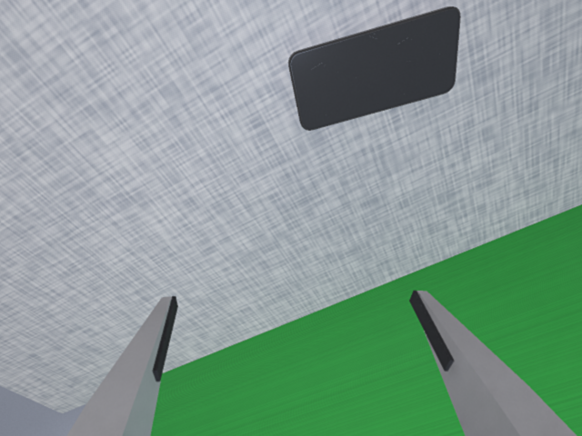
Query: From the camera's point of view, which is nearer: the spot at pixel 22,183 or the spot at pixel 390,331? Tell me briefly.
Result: It's the spot at pixel 22,183.
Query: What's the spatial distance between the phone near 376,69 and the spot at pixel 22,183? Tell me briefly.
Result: 377 mm
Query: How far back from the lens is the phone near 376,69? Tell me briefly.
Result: 304 mm, roughly.
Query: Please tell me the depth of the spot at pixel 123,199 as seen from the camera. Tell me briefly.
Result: Maybe 352 mm.
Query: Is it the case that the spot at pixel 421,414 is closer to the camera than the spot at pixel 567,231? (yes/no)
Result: Yes
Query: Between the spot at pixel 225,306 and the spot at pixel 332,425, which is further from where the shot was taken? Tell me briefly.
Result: The spot at pixel 332,425 is further.
